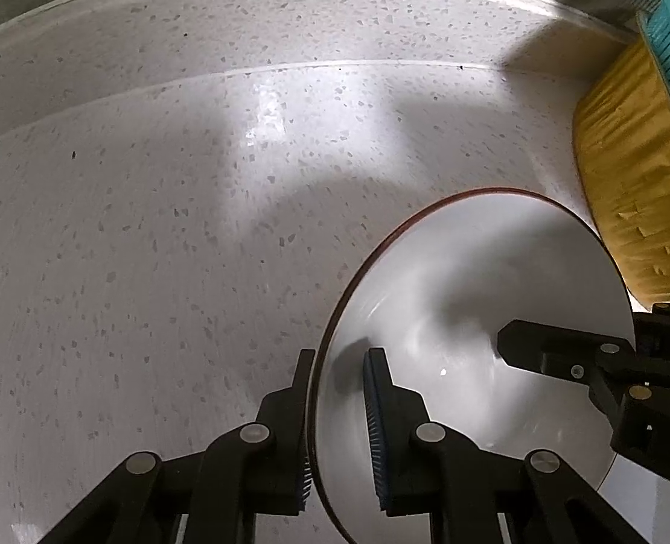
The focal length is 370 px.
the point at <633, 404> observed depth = 0.072 meters
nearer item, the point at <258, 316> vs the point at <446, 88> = the point at <258, 316>
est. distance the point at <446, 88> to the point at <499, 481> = 0.185 meters
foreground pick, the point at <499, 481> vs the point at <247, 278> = the point at <499, 481>
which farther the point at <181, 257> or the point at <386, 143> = the point at <386, 143>
